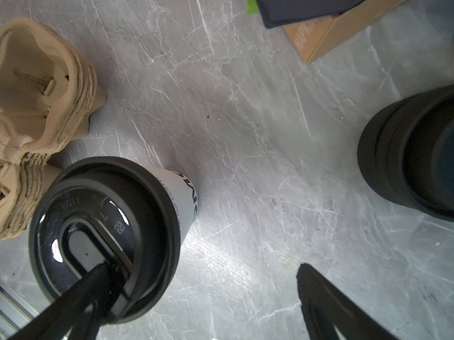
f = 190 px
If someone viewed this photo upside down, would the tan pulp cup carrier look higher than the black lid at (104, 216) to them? No.
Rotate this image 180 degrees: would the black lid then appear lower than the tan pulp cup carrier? No.
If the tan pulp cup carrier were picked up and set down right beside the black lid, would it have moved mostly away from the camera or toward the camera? Toward the camera.
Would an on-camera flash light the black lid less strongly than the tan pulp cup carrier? No.
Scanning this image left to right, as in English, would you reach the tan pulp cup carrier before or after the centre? Before.
